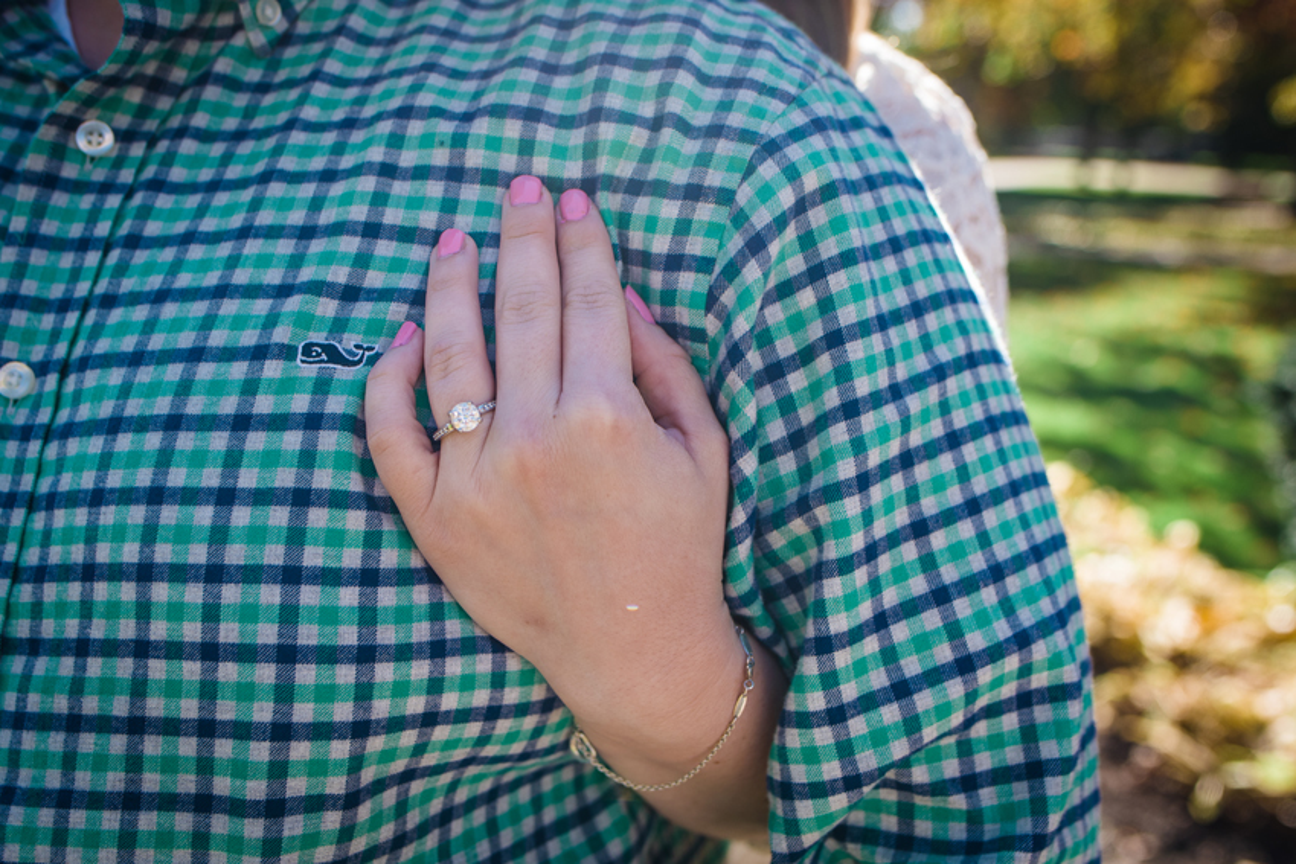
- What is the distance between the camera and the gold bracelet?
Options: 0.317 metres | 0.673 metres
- 0.317 metres
